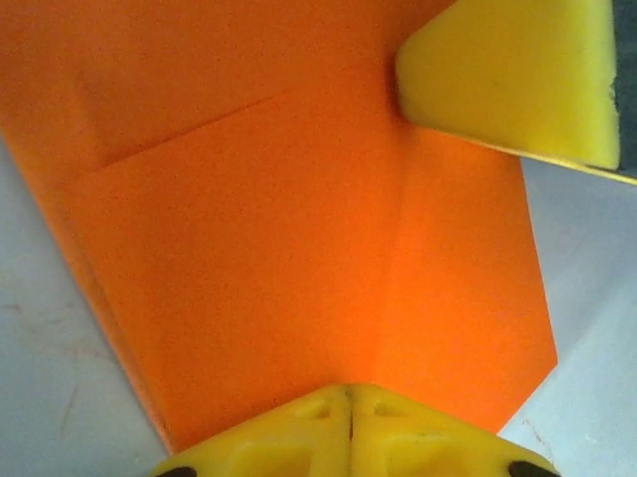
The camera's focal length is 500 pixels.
* **camera proximity the spot at pixel 366,136 vs the spot at pixel 576,201:** the spot at pixel 366,136
